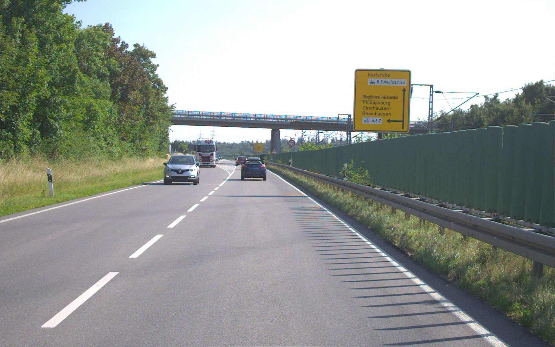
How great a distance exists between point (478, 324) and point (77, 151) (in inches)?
1826

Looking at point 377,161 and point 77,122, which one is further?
point 77,122

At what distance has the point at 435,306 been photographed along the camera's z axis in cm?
1017

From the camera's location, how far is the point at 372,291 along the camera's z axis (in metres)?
11.3

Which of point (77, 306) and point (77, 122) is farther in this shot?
point (77, 122)

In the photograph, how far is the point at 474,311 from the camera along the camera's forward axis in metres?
9.87

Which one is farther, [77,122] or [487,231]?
[77,122]

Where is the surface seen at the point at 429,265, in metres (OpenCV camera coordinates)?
(2.21, 1.37, 14.22)

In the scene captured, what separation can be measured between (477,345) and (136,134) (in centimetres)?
7052

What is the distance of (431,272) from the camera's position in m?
13.2

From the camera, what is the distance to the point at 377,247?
54.8 ft

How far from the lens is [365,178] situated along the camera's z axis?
28381mm

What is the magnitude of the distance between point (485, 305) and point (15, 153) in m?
33.4

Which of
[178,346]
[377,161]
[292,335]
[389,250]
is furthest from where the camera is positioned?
[377,161]

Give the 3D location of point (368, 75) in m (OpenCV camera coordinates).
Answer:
(3.74, -3.77, 39.89)

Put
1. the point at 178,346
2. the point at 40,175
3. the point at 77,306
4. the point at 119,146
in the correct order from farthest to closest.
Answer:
the point at 119,146
the point at 40,175
the point at 77,306
the point at 178,346

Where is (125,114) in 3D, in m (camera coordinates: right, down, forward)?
(-10.26, -3.75, 67.81)

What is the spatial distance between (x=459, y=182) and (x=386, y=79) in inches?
936

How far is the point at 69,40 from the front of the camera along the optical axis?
158 feet

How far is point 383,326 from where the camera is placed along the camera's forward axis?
9.07 metres

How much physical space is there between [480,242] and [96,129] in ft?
154

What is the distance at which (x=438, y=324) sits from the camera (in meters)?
9.05

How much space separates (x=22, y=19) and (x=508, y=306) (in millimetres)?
39935
